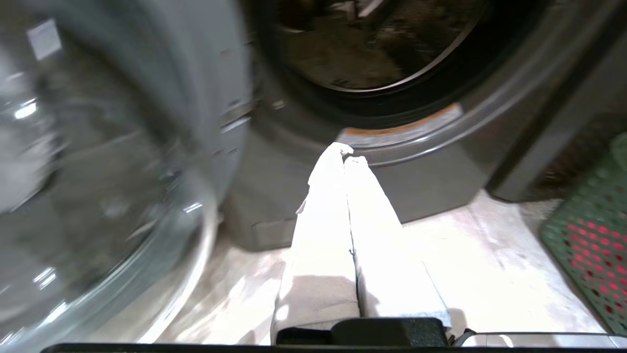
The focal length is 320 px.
### How far away does the spot at (469, 17) sit from the point where this was shot?
1: 82.1 cm
2: 52.2 cm
2

### What's the distance to the spot at (404, 197) from the camera position?
1: 140.1 cm
2: 74.4 cm
2

### Estimate the distance from the camera to the spot at (591, 171).
1: 68.4 cm
2: 34.1 cm
3: 48.3 cm
1

### From this vantage point, how far off is the spot at (455, 51)?
1: 99.7 cm
2: 32.4 cm
3: 18.5 cm
4: 56.9 cm
4

### Looking at this photo, what's the depth of the spot at (604, 85)?
1: 27.7 cm
2: 58.1 cm
2

### Give the 3D distance separating the spot at (404, 197) and the spot at (455, 51).
1: 32.7 cm
2: 20.1 cm
1

